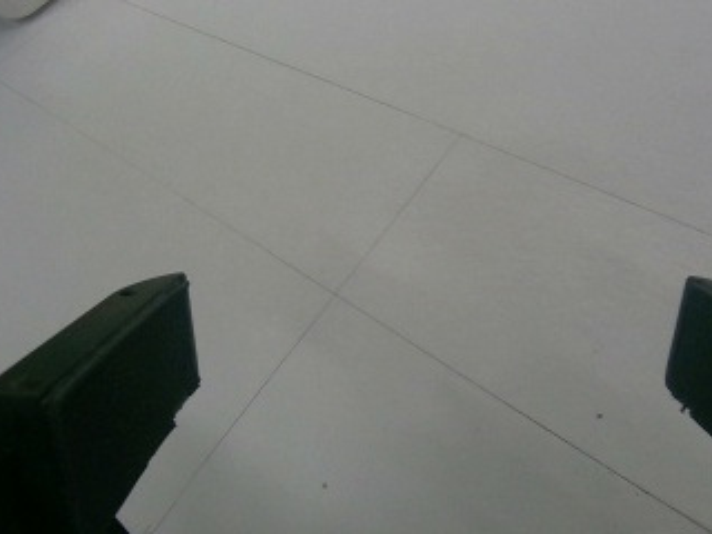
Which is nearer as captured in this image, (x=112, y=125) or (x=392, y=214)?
(x=392, y=214)

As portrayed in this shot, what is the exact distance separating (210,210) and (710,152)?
0.216m

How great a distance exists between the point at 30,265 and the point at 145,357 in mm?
208

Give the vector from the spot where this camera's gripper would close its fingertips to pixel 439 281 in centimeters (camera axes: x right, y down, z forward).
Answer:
(1.7, -0.1, 7.6)

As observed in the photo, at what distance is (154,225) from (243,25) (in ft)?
0.459

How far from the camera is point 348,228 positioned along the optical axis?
8.23 inches

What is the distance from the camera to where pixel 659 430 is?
14.6 cm

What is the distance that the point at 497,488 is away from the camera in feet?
0.495

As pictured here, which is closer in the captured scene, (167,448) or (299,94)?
(167,448)

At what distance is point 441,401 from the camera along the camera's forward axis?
167mm

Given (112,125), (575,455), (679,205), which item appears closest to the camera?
(575,455)

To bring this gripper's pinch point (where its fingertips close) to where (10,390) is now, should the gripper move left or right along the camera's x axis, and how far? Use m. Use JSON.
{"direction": "left", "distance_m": 0.056}

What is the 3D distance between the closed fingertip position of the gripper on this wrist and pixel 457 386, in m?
0.070

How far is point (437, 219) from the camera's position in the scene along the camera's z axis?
200mm

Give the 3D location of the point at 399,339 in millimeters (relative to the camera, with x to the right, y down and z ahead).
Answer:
(17, 27, 181)

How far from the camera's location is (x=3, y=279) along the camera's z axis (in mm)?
243

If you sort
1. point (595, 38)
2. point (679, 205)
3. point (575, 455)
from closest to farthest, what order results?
point (575, 455)
point (679, 205)
point (595, 38)

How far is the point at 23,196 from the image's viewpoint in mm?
267

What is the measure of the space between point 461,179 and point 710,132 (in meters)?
0.102

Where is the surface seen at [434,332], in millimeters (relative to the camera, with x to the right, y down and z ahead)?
(30, 24, 179)

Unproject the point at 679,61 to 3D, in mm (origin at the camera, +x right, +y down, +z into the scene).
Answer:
(145, -92, 206)

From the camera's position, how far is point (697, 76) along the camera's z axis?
201mm

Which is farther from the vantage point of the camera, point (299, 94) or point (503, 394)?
point (299, 94)

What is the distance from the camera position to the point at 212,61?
0.283 m

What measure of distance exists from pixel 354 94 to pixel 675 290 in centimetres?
16.8

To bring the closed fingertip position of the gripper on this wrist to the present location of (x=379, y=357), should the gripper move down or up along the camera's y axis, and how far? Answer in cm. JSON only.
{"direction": "down", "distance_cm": 2.7}

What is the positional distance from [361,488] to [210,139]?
0.606 feet
